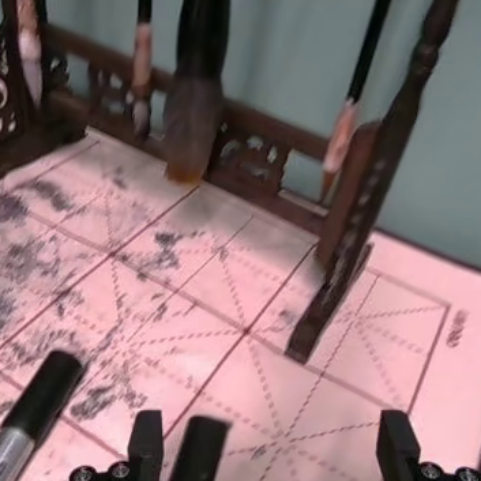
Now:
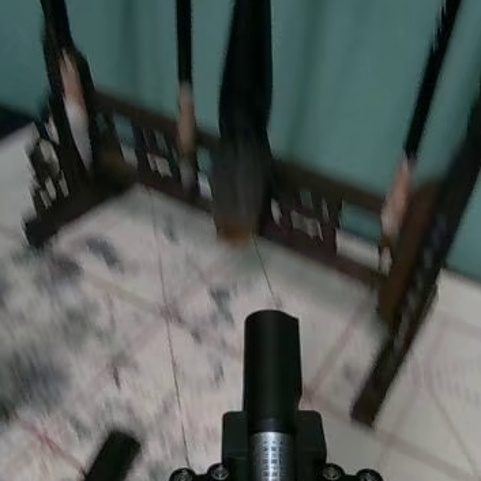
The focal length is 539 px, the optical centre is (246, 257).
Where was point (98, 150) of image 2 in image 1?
[50, 90]
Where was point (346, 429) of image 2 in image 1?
[281, 364]
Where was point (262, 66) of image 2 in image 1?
[220, 3]
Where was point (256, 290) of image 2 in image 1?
[201, 235]
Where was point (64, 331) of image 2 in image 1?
[7, 264]
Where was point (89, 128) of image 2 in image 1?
[42, 65]
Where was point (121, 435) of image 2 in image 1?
[64, 356]
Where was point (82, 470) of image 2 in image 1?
[22, 388]
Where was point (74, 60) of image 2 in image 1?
out of view
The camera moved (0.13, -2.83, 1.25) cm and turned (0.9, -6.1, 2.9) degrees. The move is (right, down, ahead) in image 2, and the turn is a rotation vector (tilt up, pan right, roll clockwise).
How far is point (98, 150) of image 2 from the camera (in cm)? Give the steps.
Match in image 1: (50, 90)
Lens distortion: small
Corrected for the turn = (50, 90) rotated by (-0.9, 6.1, -2.9) degrees = (106, 113)
Parallax in y = 113 - 150 = -37 px
Pixels from centre = 113 - 257 = -144 px
Depth = (focal length * move down - pixels from centre * move ahead) / parallax = (539 * (-2.83) - (-144) * 1.25) / (-37) = (-1525.37 - (-180)) / (-37) = -1345.37 / (-37) = 36.4 cm
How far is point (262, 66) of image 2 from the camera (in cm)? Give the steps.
Match in image 1: (220, 3)
Lens distortion: small
Corrected for the turn = (220, 3) rotated by (-0.9, 6.1, -2.9) degrees = (265, 14)
Parallax in y = 14 - 66 = -52 px
Pixels from centre = 14 - 257 = -243 px
Depth = (focal length * move down - pixels from centre * move ahead) / parallax = (539 * (-2.83) - (-243) * 1.25) / (-52) = (-1525.37 - (-303.75)) / (-52) = -1221.62 / (-52) = 23.5 cm
